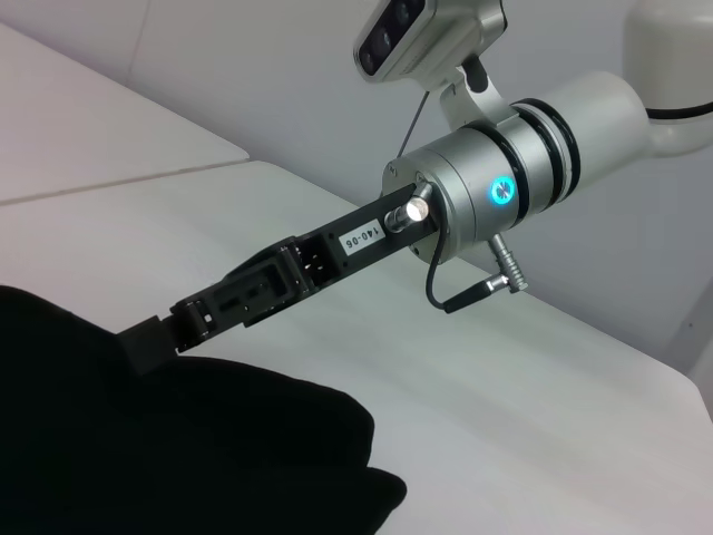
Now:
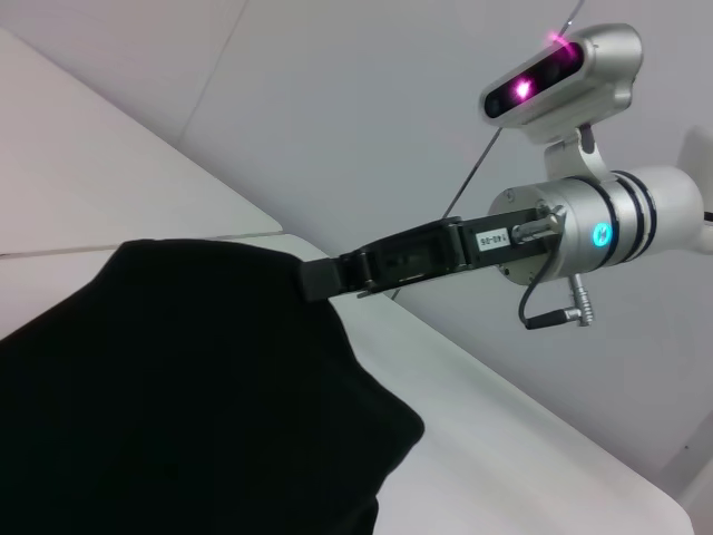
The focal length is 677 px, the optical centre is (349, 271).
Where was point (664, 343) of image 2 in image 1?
[655, 218]
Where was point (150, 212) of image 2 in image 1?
[101, 154]
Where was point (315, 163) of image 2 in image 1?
[273, 82]
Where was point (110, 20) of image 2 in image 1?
out of view
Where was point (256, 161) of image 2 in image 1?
[211, 88]
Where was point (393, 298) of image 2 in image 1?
hidden
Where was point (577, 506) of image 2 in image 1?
[581, 391]
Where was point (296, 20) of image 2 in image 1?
out of view
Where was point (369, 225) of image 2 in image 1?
[338, 141]
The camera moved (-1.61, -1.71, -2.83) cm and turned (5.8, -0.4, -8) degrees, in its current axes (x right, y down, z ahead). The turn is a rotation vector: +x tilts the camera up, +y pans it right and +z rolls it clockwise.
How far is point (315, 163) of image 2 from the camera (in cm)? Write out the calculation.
Same point in image 1: (273, 82)
Lens distortion: small
Corrected for the turn = (273, 82) rotated by (-5.8, 0.4, 8) degrees = (301, 146)
Shift in y = 146 − 163 = -17 px
Pixels from centre = 146 − 271 = -125 px
Depth = (focal length × move down − pixels from centre × move ahead) / shift = (677 × (-1.71) − (-125) × (-2.83)) / (-17) = (-1157.67 − 353.75) / (-17) = -1511.42 / (-17) = 88.9 cm
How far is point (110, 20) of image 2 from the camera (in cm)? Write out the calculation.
Same point in image 1: out of view, so can't triangulate
Depth by eye ≈ 95.5 cm
